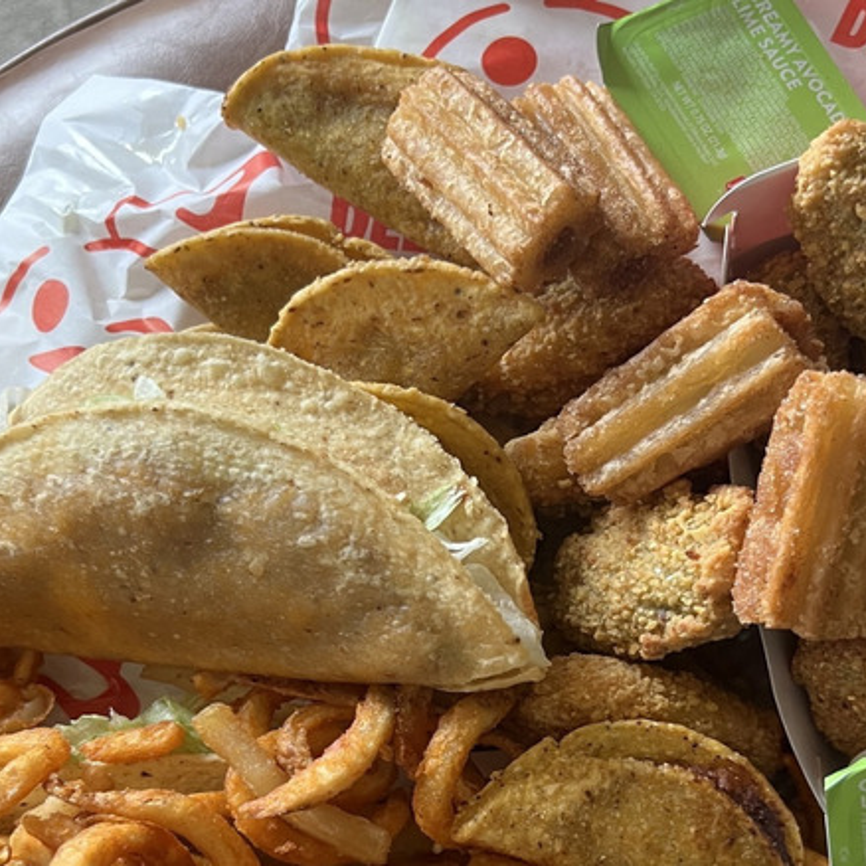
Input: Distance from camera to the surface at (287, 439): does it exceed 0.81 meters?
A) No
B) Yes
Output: A)
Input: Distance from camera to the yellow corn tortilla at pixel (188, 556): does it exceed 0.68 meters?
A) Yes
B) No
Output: B)
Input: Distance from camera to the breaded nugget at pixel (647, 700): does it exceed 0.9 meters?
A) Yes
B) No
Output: B)
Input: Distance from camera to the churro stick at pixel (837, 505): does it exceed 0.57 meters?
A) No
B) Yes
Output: A)
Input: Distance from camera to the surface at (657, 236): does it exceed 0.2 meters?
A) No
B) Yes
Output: B)
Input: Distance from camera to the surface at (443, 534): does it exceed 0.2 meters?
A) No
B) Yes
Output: B)
